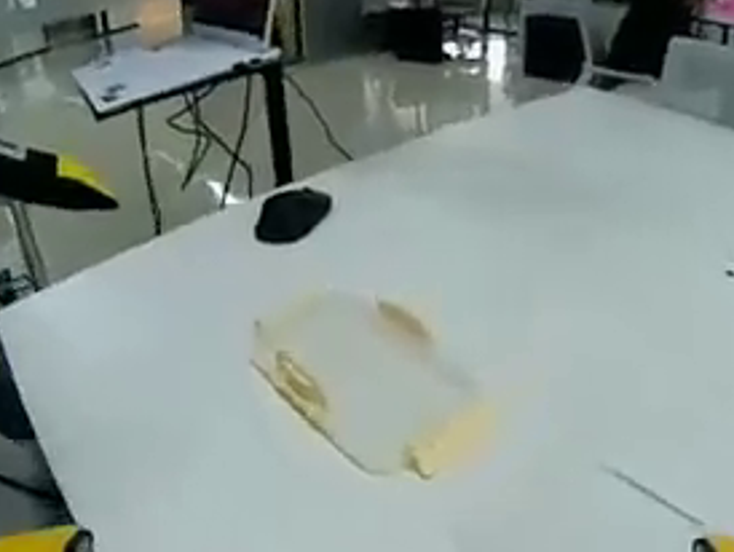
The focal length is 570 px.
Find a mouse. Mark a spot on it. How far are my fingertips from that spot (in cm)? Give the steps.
Where the fingertips would meet: pixel (427, 495), depth ≈ 12.8 cm
Mouse: pixel (293, 215), depth ≈ 60.5 cm
Forward = object depth - fingertip depth = 60.5 - 12.8 = 47.7 cm
Right of the fingertips ≈ -10.6 cm
Down from the fingertips ≈ -10.9 cm
Straight-line distance = √(forward² + right² + down²) = √(47.7² + (-10.6)² + (-10.9)²) = 50.1 cm
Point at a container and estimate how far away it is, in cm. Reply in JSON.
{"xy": [371, 376], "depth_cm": 41.2}
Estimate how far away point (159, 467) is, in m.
0.34
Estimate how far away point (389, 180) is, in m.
0.71
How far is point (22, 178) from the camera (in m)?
0.28
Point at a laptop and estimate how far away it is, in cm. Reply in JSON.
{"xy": [207, 22], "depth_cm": 88.1}
